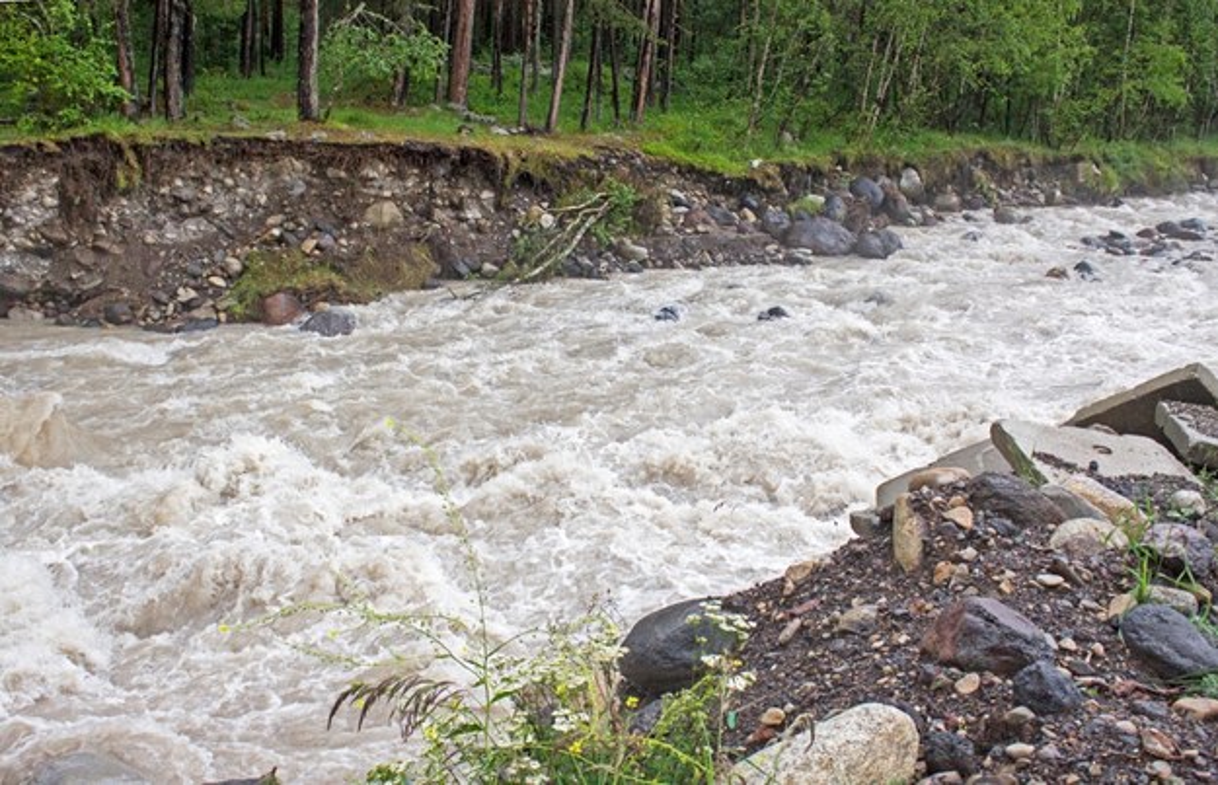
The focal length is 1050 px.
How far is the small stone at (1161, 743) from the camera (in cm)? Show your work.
Edge pixels: (1139, 734), (1179, 752)
True size: about 14.0 cm
Apparent size = sqrt((1179 - 1139)^2 + (752 - 734)^2) = 44 px
Distance from the camera = focal length * true size / apparent size = 1050 * 14.0 / 44 = 334.1 cm
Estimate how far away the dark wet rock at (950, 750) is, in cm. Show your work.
Edge pixels: (923, 755), (976, 755)
True size: about 18.1 cm
Apparent size = 976 - 923 = 53 px
Distance from the camera = focal length * true size / apparent size = 1050 * 18.1 / 53 = 358.6 cm
